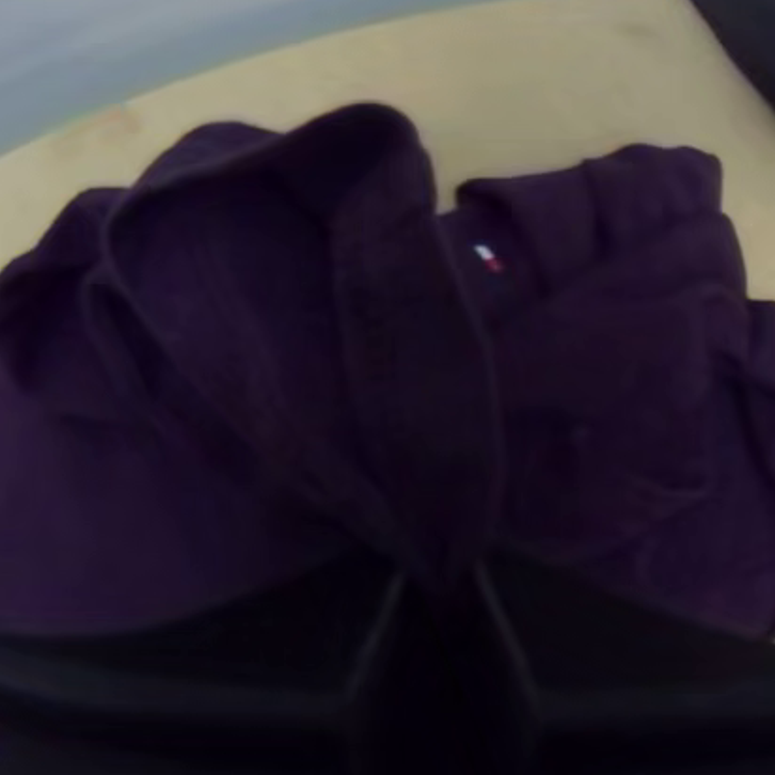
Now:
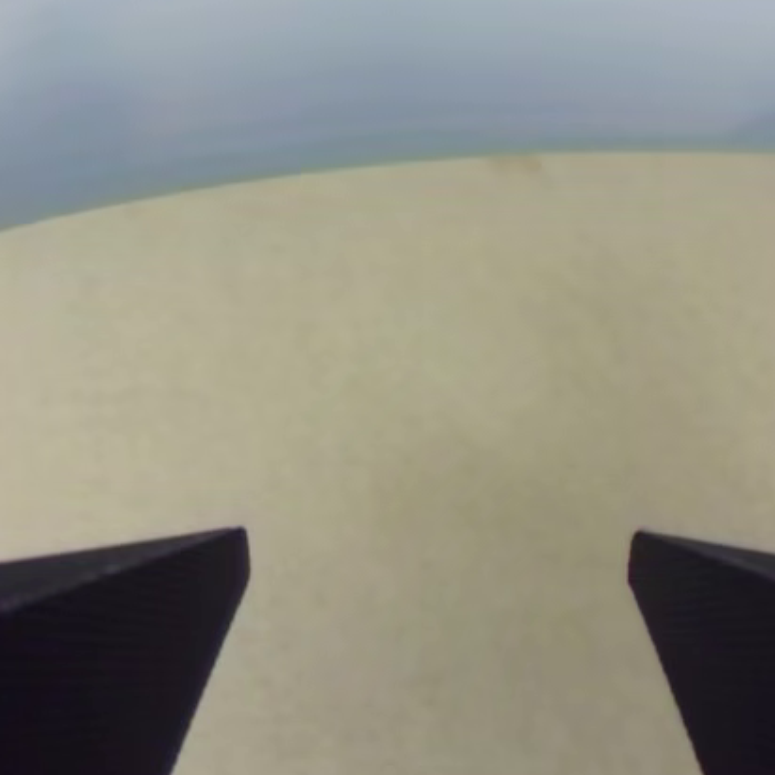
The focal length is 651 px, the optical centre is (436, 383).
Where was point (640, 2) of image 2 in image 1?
out of view
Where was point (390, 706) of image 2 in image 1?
out of view
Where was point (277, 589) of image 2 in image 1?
out of view
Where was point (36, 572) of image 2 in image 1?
on the gripper
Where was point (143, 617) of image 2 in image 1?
on the gripper
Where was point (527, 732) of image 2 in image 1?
out of view
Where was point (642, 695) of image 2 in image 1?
out of view
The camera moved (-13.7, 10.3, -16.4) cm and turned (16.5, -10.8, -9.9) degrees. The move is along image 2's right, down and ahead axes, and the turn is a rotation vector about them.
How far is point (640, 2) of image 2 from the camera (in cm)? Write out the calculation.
In image 1: out of view, so can't triangulate
Depth ≈ 49.0 cm
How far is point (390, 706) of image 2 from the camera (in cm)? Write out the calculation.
In image 1: out of view, so can't triangulate
Depth ≈ 24.4 cm
